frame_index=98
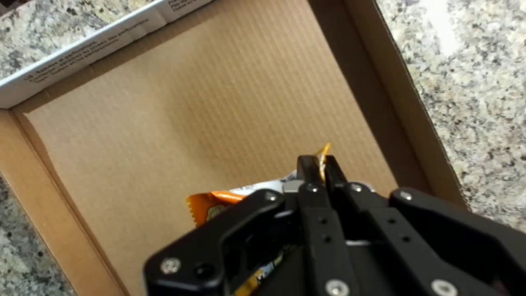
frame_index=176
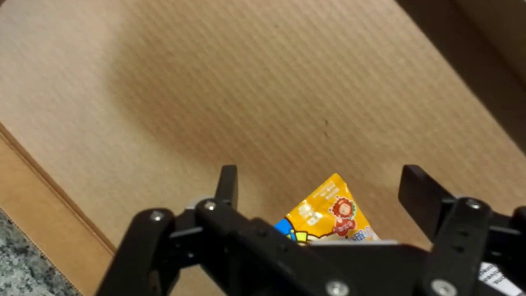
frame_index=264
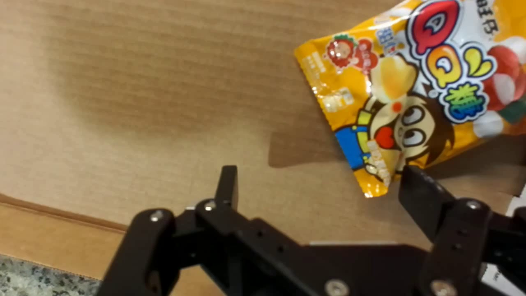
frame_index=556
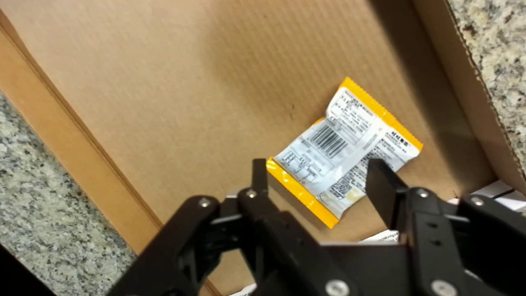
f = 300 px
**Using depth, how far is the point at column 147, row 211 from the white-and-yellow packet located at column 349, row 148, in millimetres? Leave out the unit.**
219

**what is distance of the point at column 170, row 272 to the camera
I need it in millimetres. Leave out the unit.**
83

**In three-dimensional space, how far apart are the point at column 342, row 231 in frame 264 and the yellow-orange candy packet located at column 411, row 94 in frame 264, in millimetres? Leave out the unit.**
93

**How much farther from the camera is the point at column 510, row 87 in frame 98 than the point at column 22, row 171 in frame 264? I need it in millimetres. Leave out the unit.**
82

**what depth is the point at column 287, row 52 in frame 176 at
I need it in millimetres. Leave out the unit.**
221

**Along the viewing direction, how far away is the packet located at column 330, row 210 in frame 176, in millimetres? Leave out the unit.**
220

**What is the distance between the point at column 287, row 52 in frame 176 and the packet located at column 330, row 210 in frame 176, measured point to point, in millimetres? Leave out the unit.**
119

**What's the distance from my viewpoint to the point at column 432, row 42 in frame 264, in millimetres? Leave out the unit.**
146

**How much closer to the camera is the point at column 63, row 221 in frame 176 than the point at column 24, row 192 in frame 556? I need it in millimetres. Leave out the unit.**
114

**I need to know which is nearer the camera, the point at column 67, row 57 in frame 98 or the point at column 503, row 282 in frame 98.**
point at column 503, row 282 in frame 98

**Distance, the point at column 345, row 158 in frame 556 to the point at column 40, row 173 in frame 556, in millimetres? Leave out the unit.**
330

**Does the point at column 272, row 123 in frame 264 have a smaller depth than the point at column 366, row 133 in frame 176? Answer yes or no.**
yes

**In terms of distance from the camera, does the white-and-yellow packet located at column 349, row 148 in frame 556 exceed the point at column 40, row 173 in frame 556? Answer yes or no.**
no

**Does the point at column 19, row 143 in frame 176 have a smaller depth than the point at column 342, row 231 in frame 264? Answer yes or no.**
no

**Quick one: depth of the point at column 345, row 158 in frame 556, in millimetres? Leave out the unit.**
255

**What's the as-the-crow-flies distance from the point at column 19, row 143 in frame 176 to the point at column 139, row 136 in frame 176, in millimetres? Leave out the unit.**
99

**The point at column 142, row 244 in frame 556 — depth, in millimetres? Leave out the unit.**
301

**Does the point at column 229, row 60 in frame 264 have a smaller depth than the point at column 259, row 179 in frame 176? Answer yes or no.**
yes

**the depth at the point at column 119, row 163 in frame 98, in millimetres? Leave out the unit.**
283

